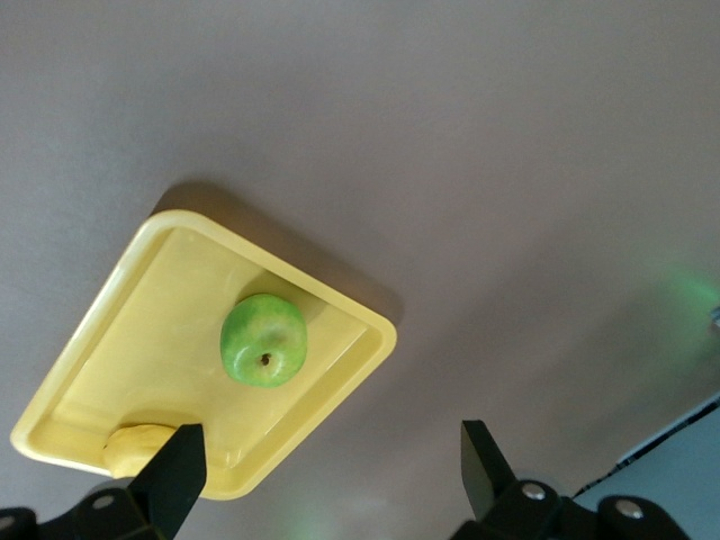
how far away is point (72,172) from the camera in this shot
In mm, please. 321 mm from the camera.
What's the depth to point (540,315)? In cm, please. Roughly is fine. Point (540,315) sits about 50 cm away.
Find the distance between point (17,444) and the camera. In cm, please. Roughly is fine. Estimated at 41 cm.
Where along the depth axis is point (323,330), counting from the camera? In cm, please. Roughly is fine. It's 45 cm away.
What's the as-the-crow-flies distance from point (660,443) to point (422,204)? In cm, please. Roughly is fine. Somewhere around 66 cm.
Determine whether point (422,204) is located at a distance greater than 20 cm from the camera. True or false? True
